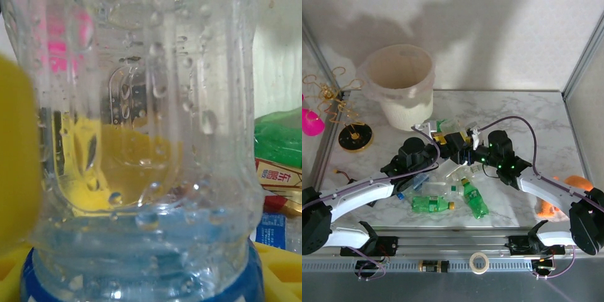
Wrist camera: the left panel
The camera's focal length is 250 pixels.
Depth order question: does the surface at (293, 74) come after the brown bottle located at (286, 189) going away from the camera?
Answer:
Yes
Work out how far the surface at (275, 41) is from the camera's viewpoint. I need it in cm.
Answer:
27 cm
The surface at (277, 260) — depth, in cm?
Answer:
7 cm
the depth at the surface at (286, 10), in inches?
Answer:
10 in
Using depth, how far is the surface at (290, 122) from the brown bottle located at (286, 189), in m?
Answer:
0.13 m
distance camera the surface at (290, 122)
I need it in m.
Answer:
0.34 m
